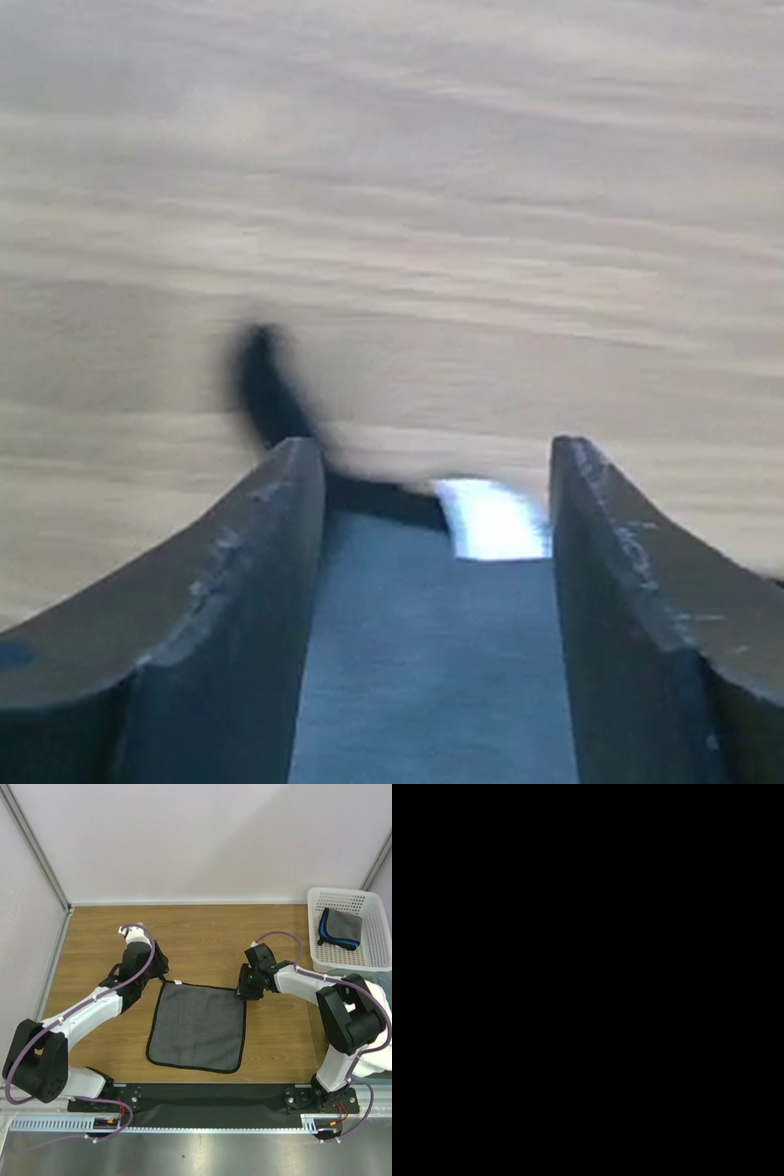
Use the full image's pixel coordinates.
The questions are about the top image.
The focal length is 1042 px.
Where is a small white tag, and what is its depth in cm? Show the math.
Position in the image: (494, 523)
Endpoints: (491, 481), (491, 561)
Span in the image = 561 - 481 = 80 px
Physical span ≈ 2.2 cm
Distance = focal length · physical span / span in the image = 1042 · 2.2 / 80 = 28.7 cm
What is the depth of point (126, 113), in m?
0.276
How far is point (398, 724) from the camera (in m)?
0.267
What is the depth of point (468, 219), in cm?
30.0
